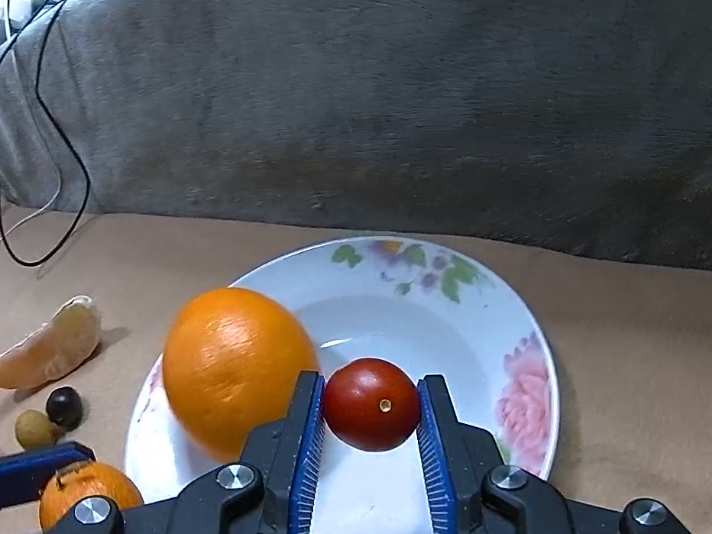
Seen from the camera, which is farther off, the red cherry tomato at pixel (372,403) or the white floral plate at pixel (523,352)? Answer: The white floral plate is farther.
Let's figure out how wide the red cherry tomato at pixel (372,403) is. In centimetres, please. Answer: 2.4 cm wide.
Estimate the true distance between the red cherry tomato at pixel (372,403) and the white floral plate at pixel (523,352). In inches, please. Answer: Just about 3.1 in.
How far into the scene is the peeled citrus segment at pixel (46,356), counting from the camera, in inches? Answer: Looks like 9.8 in.
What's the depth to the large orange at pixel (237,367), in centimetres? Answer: Somewhere near 15.6 cm.
